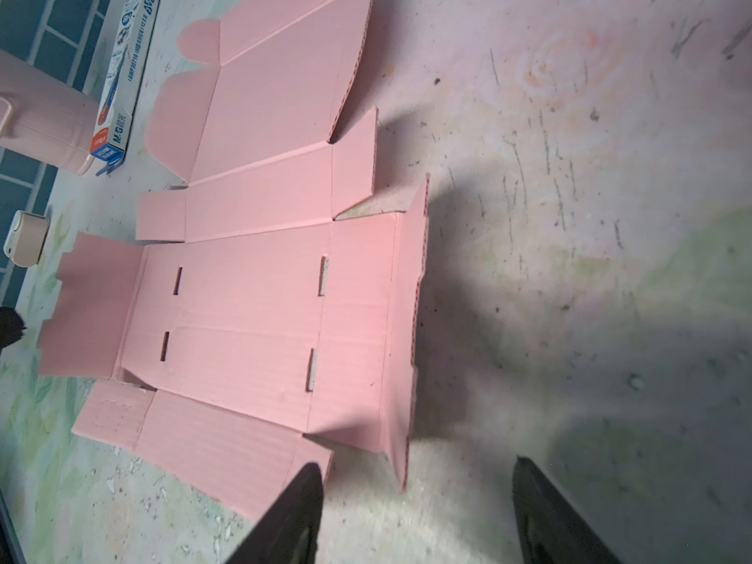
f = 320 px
The in-plane displacement between the gripper axis and the box at (x=102, y=149) amounts to 32.2 cm to the left and 6.5 cm up.
Measured along the approach axis, the fingertips are short of the box at (x=102, y=149) by 30.6 cm.
